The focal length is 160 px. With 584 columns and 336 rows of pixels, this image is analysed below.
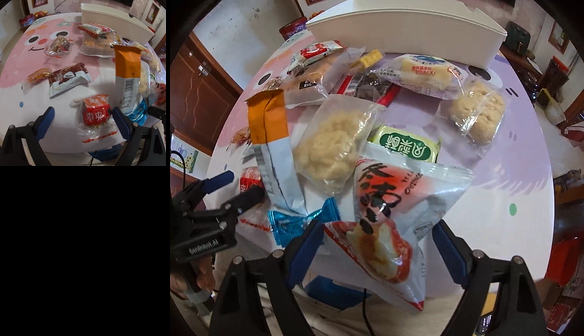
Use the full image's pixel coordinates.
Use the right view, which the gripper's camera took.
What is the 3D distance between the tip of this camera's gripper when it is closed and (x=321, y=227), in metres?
0.05

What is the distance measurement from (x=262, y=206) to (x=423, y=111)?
0.21m

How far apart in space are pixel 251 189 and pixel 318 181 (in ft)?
0.25

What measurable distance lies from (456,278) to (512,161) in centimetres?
13.9

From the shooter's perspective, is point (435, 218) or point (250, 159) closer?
point (435, 218)

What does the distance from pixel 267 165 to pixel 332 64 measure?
0.14m

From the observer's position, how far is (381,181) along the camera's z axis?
0.09 metres

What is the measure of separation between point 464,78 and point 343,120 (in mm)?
127

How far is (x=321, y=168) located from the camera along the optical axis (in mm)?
122

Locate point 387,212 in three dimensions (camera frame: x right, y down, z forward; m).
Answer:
(0.004, 0.017, 0.075)

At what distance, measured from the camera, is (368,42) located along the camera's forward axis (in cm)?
17.7

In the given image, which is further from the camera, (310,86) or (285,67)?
(285,67)

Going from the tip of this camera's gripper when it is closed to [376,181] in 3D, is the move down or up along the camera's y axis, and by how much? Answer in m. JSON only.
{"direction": "up", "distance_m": 0.034}

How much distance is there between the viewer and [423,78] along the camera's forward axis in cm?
12.5

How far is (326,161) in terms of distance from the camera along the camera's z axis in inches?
4.72

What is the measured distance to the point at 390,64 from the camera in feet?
0.46

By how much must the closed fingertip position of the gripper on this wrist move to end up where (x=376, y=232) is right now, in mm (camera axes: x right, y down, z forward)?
(-2, -11, -57)

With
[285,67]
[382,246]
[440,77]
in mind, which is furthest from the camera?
[285,67]

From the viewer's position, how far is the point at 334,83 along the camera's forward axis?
16.6cm

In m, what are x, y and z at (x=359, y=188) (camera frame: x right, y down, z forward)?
(-0.011, 0.006, 0.091)

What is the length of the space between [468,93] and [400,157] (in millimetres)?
95

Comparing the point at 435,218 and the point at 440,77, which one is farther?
the point at 440,77

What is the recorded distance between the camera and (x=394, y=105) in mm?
163

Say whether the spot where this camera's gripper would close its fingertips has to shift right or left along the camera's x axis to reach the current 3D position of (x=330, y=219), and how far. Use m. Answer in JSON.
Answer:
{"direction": "left", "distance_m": 0.040}

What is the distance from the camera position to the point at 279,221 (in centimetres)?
12.1

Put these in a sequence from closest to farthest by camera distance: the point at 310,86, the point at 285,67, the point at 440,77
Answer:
the point at 440,77 → the point at 310,86 → the point at 285,67

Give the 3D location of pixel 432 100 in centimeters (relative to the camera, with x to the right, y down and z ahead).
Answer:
(6.2, -9.0, 15.8)
